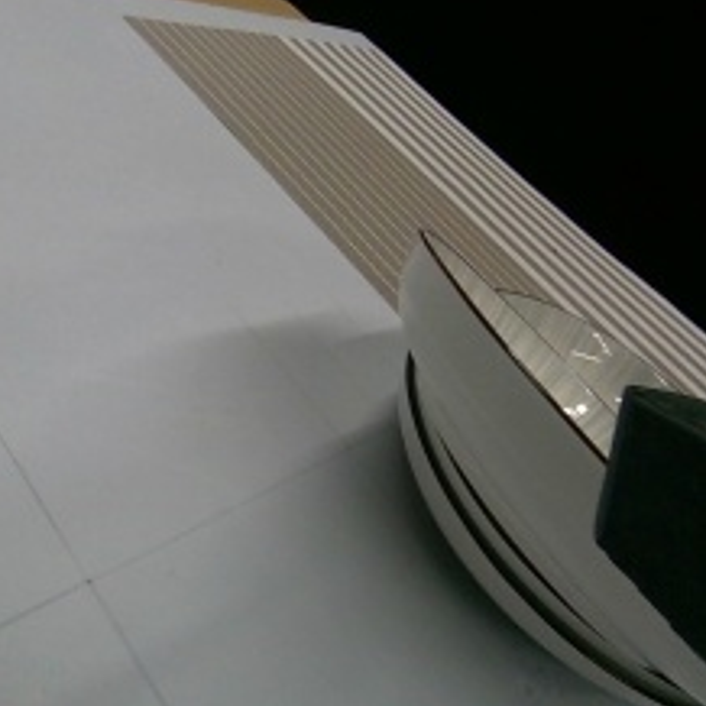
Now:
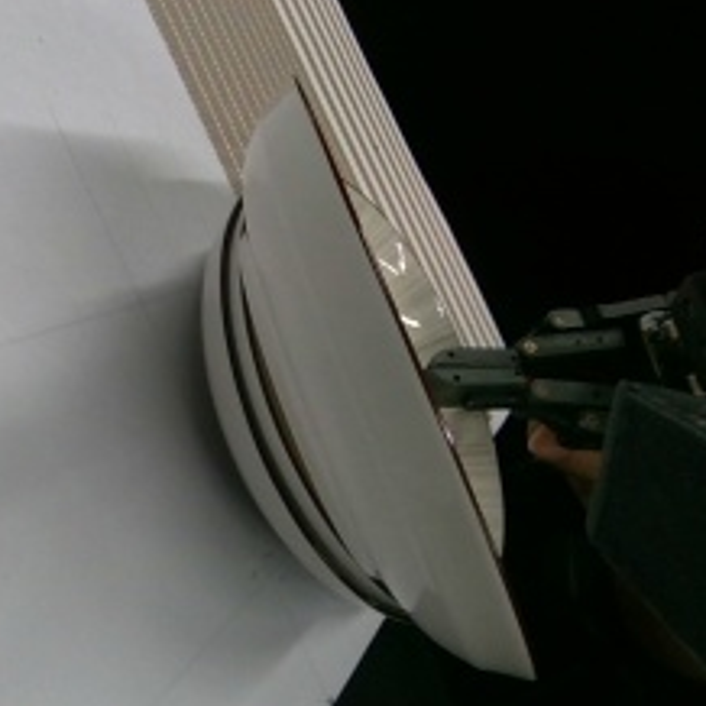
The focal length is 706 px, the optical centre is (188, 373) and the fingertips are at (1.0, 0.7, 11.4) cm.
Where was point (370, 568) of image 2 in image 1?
[638, 656]
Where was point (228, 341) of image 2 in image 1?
[432, 464]
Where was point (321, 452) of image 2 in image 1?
[539, 539]
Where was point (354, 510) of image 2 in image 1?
[588, 592]
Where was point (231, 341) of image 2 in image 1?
[435, 463]
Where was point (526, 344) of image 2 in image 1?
out of view
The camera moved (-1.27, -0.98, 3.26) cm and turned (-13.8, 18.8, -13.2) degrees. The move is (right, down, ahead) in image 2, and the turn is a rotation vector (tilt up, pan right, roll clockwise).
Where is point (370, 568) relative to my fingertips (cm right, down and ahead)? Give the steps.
Same point in image 1: (638, 656)
Lens distortion: small
Without the rotation = (638, 656) rotated by (13.8, -18.8, 13.2) degrees = (300, 505)
Shift in x = 300 - 370 = -70 px
Pixels from centre = 300 - 188 = 112 px
Depth = (focal length × move right - pixels from centre × move ahead) / shift = (706 × (-1.27) - 112 × 3.26) / (-70) = (-896.62 - 365.12) / (-70) = -1261.74 / (-70) = 18.0 cm
Right of the camera = (x - centre x) × depth / focal length = (370 - 188) × 18.0 / 706 = 4.6 cm
Down from the camera = (y - centre y) × depth / focal length = (568 - 373) × 18.0 / 706 = 5.0 cm
Offset = (right, down, depth) - fingertips = (4.6, 5.0, 18.0) - (1.0, 0.7, 11.4) = (3.6, 4.3, 6.6) cm
Between the fingers? no
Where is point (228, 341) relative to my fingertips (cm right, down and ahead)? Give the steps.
Same point in image 1: (432, 464)
Lens distortion: small
Without the rotation = (432, 464) rotated by (13.8, -18.8, 13.2) degrees = (185, 317)
Shift in x = 185 - 228 = -43 px
Pixels from centre = 185 - 188 = -3 px
Depth = (focal length × move right - pixels from centre × move ahead) / shift = (706 × (-1.27) - (-3) × 3.26) / (-43) = (-896.62 - (-9.78)) / (-43) = -886.84 / (-43) = 20.6 cm
Right of the camera = (x - centre x) × depth / focal length = (228 - 188) × 20.6 / 706 = 1.2 cm
Down from the camera = (y - centre y) × depth / focal length = (341 - 373) × 20.6 / 706 = -0.9 cm
Offset = (right, down, depth) - fingertips = (1.2, -0.9, 20.6) - (1.0, 0.7, 11.4) = (0.2, -1.6, 9.2) cm
Between the fingers? no
